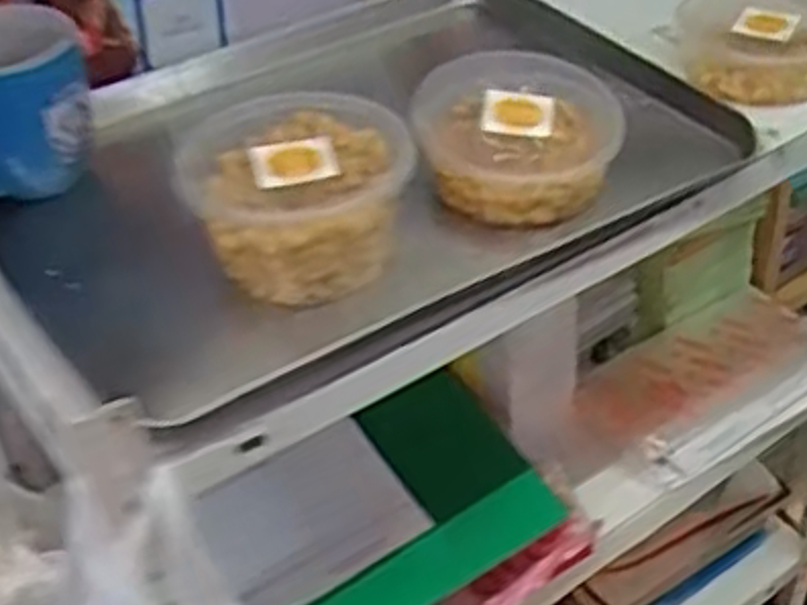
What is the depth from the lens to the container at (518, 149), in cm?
65.5
